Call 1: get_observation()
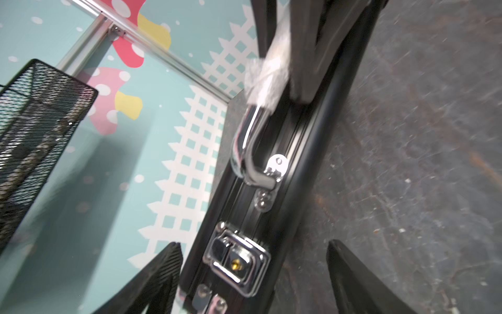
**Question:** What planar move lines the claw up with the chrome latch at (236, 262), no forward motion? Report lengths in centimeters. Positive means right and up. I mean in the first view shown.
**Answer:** [-1.1, -1.9]

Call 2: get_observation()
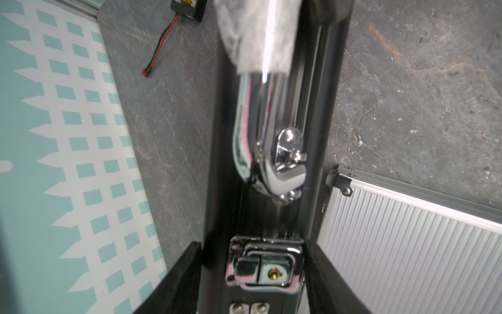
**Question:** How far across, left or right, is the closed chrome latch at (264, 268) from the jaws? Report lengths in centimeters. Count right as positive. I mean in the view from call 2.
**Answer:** +0.5

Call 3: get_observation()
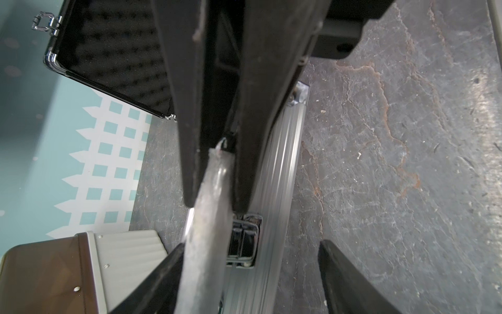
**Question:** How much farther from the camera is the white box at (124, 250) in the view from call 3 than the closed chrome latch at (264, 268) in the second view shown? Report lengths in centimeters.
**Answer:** 24.8

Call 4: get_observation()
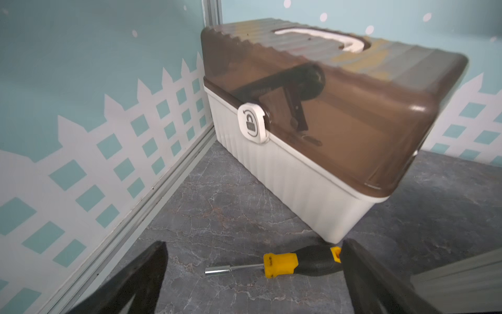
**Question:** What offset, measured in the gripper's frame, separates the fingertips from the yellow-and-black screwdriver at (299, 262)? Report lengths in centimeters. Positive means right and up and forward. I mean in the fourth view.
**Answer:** [+5.7, -12.8, +7.7]

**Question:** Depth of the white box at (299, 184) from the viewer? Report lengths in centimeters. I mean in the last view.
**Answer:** 24.2

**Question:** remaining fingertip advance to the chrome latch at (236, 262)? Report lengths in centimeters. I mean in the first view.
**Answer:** 0.7

